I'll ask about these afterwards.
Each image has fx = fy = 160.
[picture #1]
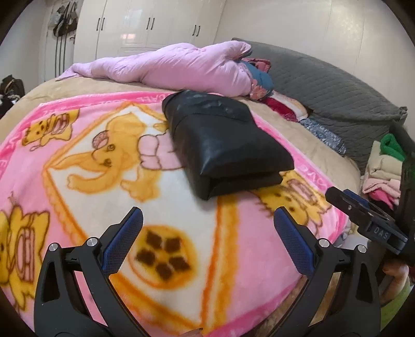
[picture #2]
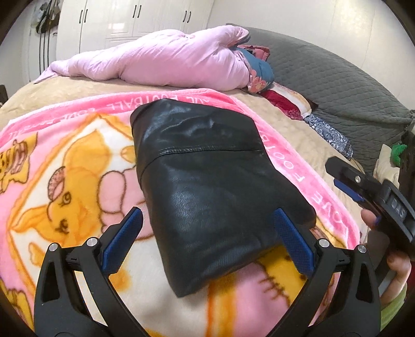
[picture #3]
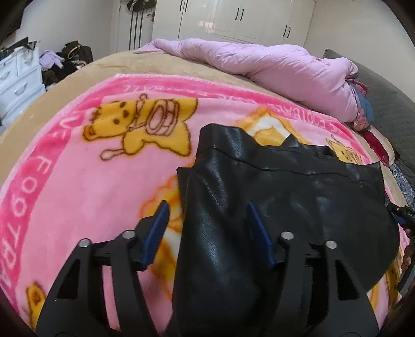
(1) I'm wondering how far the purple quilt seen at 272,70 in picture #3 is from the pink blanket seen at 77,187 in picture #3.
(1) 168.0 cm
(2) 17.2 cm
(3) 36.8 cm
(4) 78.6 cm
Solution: 4
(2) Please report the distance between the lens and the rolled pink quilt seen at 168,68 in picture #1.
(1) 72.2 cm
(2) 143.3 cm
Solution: 1
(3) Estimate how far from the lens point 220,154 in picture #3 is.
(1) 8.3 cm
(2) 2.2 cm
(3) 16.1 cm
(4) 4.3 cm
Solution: 3
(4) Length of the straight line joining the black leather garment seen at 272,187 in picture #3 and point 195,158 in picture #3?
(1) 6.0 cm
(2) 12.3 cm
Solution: 2
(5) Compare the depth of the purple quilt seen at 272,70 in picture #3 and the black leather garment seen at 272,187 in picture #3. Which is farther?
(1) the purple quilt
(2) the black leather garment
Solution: 1
